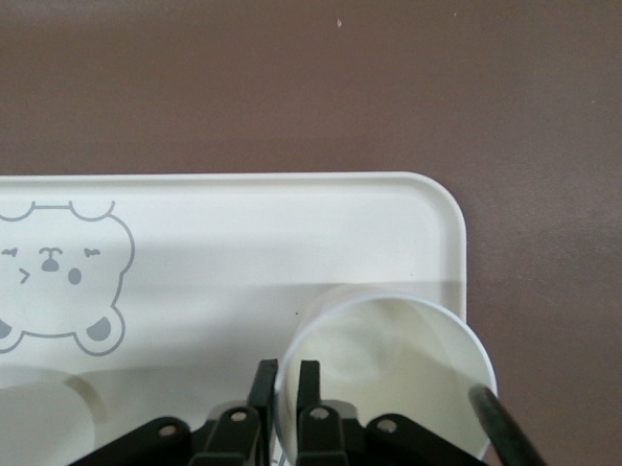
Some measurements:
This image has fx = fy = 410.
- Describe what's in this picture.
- A black gripper is at the rim of a white cup over a white tray with a cartoon printed on it, all on a brown surface.
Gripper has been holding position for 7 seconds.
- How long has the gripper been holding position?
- It's been holding for 7 seconds.
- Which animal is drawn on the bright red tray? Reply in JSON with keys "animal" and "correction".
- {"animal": "bear", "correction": "the tray is white, not red"}
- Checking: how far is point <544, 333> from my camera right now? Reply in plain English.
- Depth: 216 mm.
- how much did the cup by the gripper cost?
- Can't tell its price from a photo.
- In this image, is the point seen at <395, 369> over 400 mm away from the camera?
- no
